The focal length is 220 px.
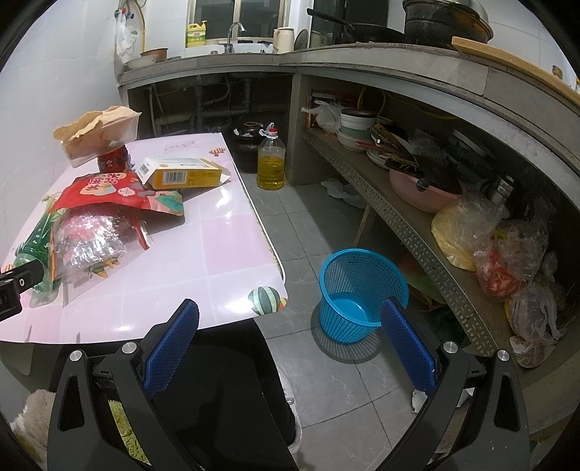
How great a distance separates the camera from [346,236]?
101.6 centimetres

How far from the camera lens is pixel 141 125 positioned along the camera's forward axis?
114.1 centimetres

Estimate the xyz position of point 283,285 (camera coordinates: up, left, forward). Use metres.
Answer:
(-0.051, 0.005, 0.242)

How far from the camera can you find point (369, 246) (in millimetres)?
954

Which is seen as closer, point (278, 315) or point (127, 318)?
point (127, 318)

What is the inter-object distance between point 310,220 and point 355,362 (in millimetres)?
693

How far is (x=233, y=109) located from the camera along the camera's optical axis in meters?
1.370

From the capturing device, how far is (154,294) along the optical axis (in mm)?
216

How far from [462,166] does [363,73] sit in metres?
0.453

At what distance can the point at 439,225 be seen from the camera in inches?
18.13

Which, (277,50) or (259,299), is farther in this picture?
(277,50)

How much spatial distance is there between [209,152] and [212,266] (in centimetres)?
33.5

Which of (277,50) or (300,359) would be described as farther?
(277,50)

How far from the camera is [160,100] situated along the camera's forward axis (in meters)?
1.257

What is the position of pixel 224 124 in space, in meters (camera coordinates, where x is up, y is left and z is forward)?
(0.837, 0.461, 1.444)

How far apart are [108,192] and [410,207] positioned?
0.686 m

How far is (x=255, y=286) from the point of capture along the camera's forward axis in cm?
23.8
